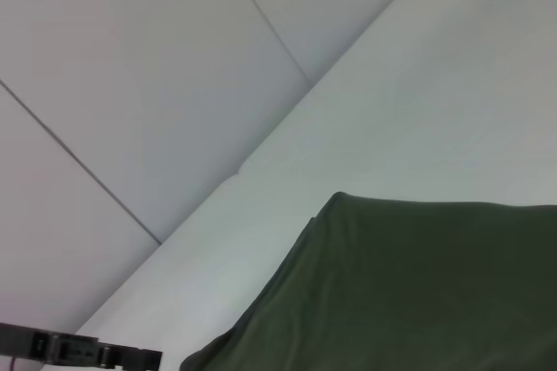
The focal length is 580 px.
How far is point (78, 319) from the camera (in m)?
0.85
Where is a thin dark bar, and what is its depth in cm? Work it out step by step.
Pixel: (97, 354)
Endpoints: (77, 366), (81, 336)
Size in pixels = sqrt((81 - 77)**2 + (366 - 336)**2) = 30 px
Actual size ~ 2.3 cm
Depth = focal length * actual size / size in pixels = 580 * 2.3 / 30 = 44.5 cm
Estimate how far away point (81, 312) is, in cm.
84.9
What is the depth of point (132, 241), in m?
0.88
